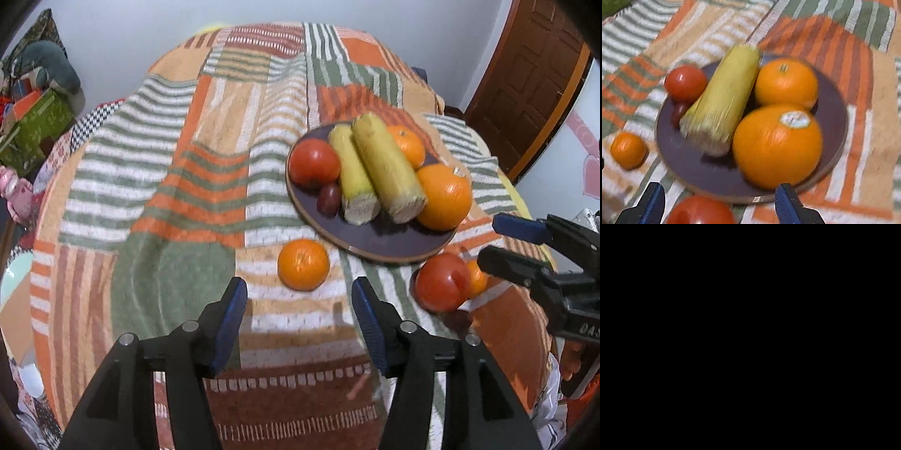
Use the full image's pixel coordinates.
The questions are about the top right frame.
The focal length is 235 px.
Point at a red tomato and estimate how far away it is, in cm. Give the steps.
Pixel: (686, 82)
Opposite edges: (671, 98), (697, 68)
Size in pixels = sqrt((697 - 671)**2 + (98 - 68)**2) = 40 px
Real size ~ 4.2 cm
Distance from the camera = focal length * real size / size in pixels = 235 * 4.2 / 40 = 24.7 cm
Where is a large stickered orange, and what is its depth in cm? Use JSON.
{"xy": [777, 146], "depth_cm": 14.9}
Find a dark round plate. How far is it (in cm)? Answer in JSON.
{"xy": [833, 115], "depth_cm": 20.2}
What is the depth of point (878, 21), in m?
0.299
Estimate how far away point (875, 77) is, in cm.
23.1
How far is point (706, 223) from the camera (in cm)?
14.2
